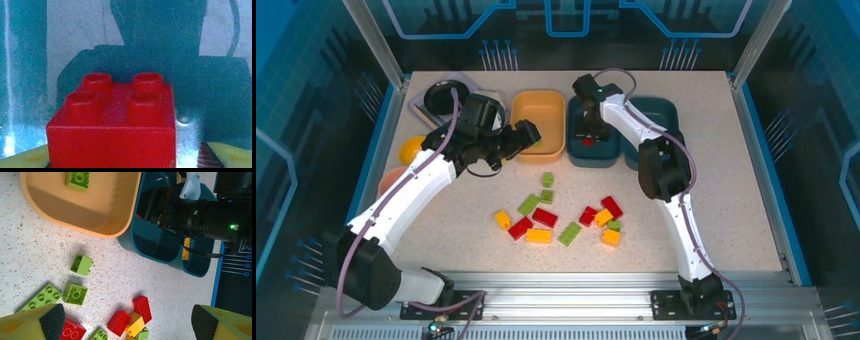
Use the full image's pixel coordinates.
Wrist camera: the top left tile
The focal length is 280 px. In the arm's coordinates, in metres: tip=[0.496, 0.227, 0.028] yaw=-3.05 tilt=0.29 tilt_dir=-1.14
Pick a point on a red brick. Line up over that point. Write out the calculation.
Red brick: pixel (113, 153)
Going straight down, the gripper lands at: (134, 156)
Offset right in the picture ≈ -0.004 m
Offset up in the picture ≈ 0.014 m
Picture right, in the arm's axes = (cos(yaw), sin(yaw)) = (cos(-3.05), sin(-3.05)) = (-0.996, -0.091)
Picture up, in the arm's axes = (-sin(yaw), cos(yaw)) = (0.091, -0.996)
Move = offset right * picture right + offset up * picture up = -0.004 * (-0.996, -0.091) + 0.014 * (0.091, -0.996) = (0.005, -0.014) m
Target = tip + move = (0.496, 0.227) + (0.005, -0.014) = (0.501, 0.213) m
Distance to move = sqrt(0.005^2 + (-0.014)^2) = 0.015 m
Already lined up (within 0.02 m)? 0.015 < 0.02, so yes
